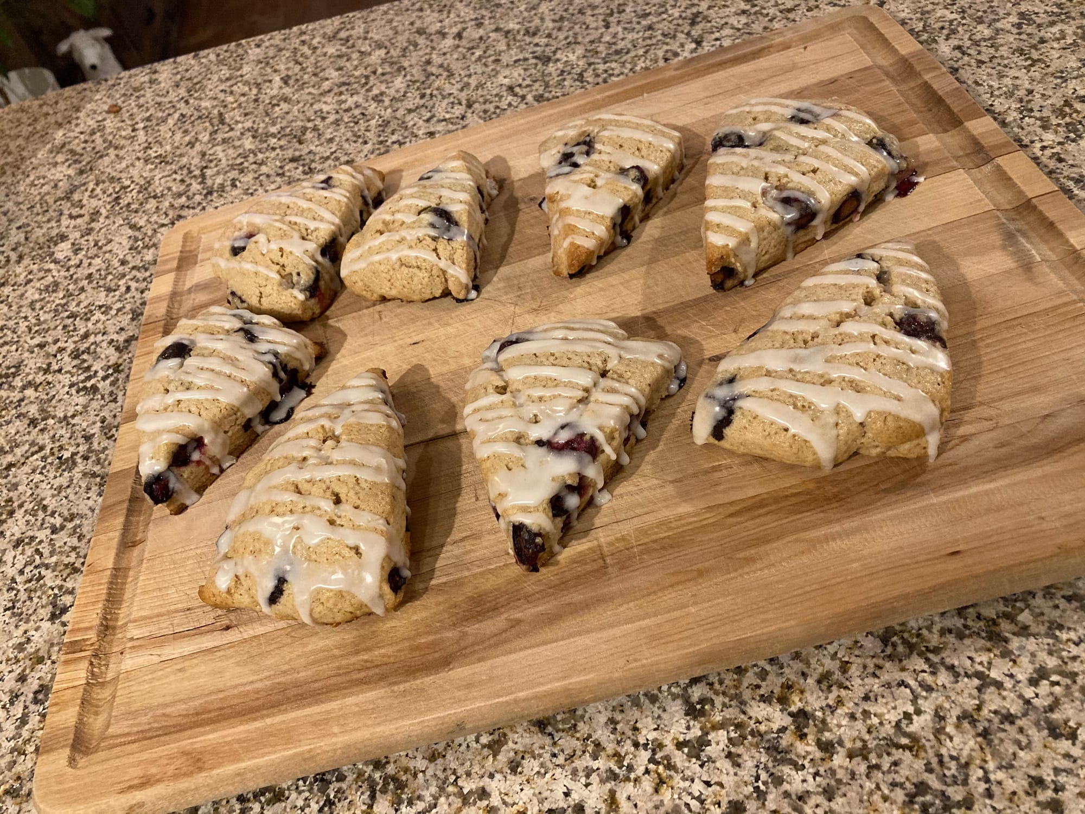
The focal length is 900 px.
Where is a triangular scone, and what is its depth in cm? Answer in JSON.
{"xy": [321, 515], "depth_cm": 32.0}
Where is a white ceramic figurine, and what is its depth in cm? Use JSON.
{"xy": [91, 52], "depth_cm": 74.4}
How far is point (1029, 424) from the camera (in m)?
0.306
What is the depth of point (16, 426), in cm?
43.2
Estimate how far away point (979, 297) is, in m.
0.341
